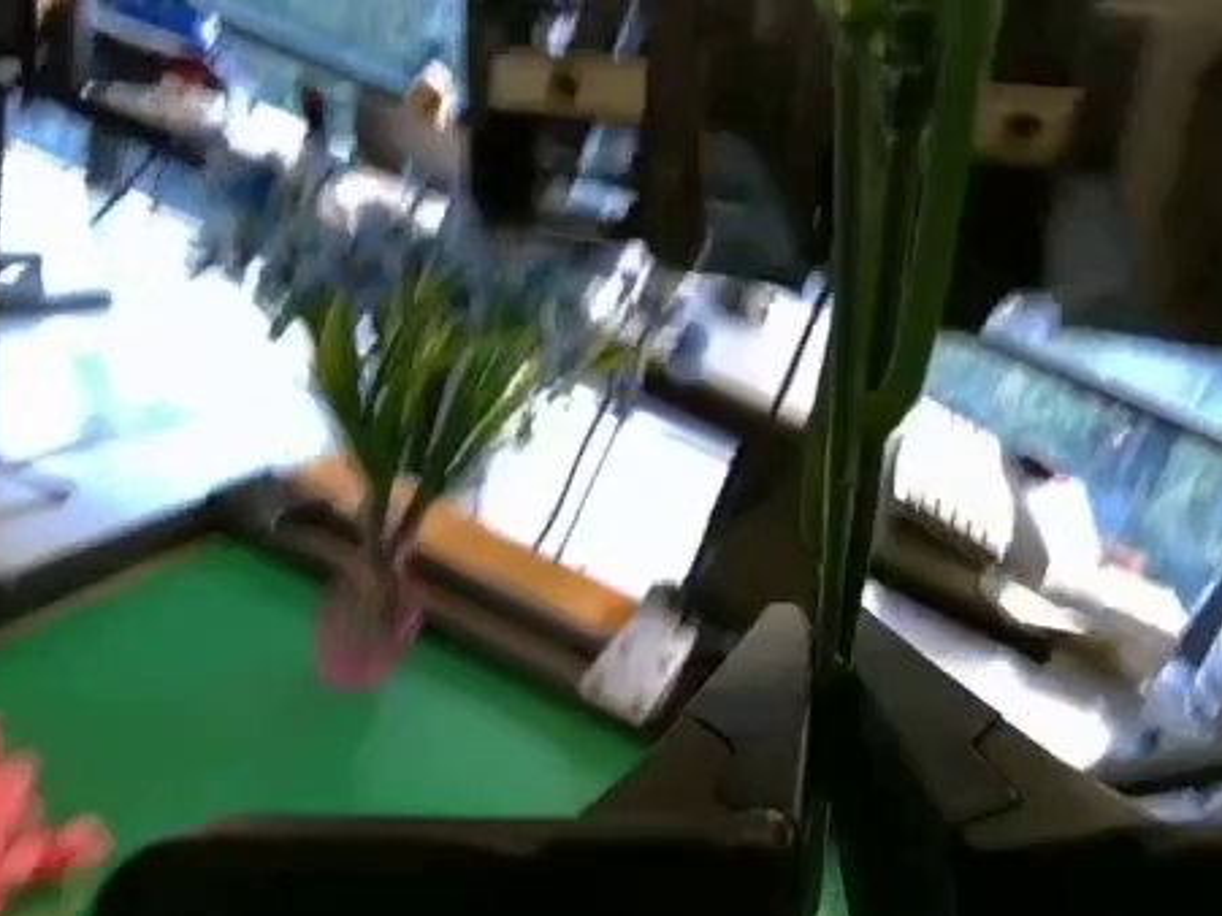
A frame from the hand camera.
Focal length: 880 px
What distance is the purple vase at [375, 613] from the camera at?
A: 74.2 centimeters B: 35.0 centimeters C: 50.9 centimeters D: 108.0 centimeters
C: 50.9 centimeters
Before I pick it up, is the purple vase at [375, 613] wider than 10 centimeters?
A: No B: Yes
A: No
